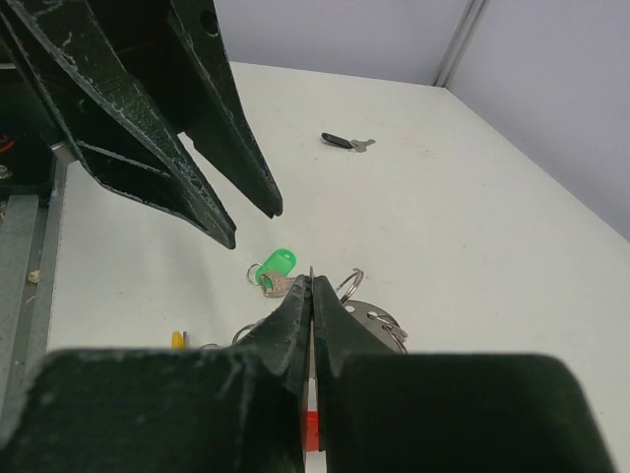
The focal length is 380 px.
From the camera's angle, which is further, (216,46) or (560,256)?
(560,256)

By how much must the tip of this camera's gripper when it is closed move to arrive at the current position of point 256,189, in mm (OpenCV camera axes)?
(-25, -39, 18)

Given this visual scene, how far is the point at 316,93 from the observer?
644 millimetres

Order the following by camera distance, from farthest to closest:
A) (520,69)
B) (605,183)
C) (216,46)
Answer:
(520,69) → (605,183) → (216,46)

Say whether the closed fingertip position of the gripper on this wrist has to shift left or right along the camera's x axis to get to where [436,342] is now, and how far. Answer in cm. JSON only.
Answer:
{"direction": "right", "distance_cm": 10.4}

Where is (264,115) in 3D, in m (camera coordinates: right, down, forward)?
(-0.074, -0.174, 0.540)

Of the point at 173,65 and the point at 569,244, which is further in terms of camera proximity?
the point at 569,244

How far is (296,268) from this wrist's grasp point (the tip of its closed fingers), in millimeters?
198

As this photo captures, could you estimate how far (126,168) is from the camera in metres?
0.175

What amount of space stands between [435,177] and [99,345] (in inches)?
17.65

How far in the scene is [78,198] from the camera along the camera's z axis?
0.338 meters

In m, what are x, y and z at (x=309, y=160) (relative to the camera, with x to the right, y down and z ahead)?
(-0.009, -0.100, 0.485)

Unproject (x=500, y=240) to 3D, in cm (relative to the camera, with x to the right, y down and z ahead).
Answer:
(22.4, 0.2, 46.5)

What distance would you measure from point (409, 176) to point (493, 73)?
41.5cm

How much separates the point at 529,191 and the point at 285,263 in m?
0.435

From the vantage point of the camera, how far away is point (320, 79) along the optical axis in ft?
2.270

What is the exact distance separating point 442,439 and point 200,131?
6.79 inches

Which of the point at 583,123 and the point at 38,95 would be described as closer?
the point at 38,95

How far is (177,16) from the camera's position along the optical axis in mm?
141

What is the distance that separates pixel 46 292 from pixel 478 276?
1.278 feet

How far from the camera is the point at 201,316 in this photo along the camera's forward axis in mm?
287

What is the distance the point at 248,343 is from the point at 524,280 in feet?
1.373

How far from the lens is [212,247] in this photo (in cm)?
33.8

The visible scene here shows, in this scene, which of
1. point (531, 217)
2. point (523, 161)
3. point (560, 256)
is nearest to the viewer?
point (560, 256)

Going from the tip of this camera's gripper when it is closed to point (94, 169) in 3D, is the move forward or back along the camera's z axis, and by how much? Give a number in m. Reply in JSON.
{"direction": "forward", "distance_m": 0.021}

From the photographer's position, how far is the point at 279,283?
32.5cm

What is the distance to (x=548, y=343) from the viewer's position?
1.181ft
